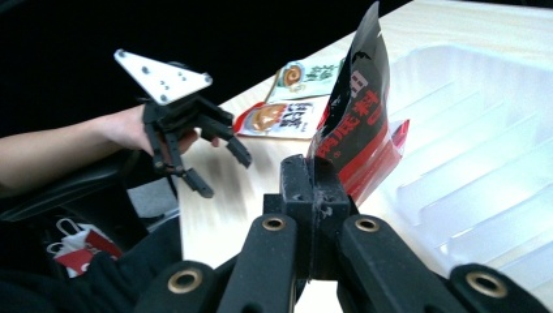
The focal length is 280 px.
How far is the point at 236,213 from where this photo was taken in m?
0.347

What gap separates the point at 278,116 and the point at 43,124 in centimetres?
109.5

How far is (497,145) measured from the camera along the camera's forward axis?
25.7 centimetres

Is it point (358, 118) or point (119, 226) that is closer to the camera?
point (358, 118)

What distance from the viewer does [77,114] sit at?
1.059 m

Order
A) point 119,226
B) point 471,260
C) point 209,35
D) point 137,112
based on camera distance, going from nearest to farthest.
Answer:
point 471,260 < point 137,112 < point 119,226 < point 209,35

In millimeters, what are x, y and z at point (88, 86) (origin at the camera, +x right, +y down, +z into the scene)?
(-668, -247, 999)

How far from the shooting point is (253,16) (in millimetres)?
926

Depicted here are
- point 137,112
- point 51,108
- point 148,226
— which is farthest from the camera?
point 148,226

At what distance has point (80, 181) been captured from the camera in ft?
1.377

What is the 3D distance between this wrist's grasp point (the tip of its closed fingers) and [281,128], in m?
0.318

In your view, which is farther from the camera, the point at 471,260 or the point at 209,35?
the point at 209,35

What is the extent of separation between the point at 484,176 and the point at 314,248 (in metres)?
0.243

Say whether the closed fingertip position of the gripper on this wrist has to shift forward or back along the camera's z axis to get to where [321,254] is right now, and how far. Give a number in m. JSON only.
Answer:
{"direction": "back", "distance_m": 0.034}

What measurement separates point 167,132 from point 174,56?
0.743 meters

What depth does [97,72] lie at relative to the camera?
968 mm

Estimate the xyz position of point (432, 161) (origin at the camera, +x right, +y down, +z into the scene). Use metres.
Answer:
(0.156, 0.005, 0.282)

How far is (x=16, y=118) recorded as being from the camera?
1052 mm

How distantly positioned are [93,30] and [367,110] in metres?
1.054

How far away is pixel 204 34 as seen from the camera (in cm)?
93.3

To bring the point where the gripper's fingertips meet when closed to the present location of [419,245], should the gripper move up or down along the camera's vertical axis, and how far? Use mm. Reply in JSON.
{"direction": "down", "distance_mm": 68}

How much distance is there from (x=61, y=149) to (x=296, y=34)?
803 mm

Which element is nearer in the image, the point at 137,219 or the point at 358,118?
the point at 358,118

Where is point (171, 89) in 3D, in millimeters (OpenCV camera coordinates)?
(-105, -67, 284)

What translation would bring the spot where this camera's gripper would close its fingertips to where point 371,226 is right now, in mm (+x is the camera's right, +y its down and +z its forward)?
(15, 11, -41)

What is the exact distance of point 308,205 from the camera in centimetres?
7.8

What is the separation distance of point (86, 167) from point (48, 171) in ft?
0.153
